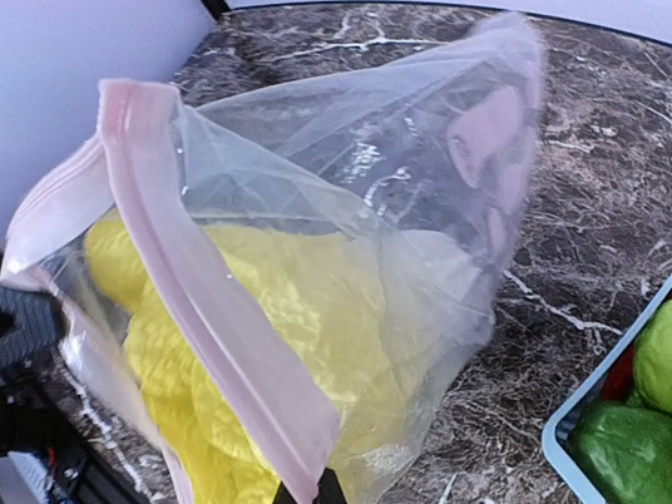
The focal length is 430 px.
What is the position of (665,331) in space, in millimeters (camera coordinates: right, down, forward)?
(205, 46, 210)

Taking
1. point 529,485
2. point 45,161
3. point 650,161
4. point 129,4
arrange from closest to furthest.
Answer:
point 529,485 → point 650,161 → point 45,161 → point 129,4

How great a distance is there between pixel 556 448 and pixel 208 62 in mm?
693

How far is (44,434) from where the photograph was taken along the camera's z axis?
41.3cm

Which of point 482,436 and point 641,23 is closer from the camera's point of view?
point 482,436

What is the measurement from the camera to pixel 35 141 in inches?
20.57

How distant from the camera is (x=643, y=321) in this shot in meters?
0.221

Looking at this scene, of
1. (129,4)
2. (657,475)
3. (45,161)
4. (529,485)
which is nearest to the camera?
(657,475)

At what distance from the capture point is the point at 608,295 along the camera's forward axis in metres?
0.309

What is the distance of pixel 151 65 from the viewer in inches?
26.22

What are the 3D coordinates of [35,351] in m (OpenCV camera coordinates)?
(-0.100, 0.033, 0.116)

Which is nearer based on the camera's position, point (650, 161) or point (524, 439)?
point (524, 439)

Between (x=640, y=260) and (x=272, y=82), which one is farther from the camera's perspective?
(x=272, y=82)

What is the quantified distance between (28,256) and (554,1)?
606mm

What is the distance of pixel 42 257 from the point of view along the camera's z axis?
11.2 centimetres

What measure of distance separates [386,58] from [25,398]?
671 mm

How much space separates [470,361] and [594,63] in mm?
366

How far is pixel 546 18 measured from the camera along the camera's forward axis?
1.478 ft

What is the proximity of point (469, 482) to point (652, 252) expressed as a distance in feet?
0.816

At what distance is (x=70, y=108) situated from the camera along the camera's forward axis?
0.559 metres

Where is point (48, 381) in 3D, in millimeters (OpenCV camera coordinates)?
(-391, 175, 475)

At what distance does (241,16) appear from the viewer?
0.672 meters
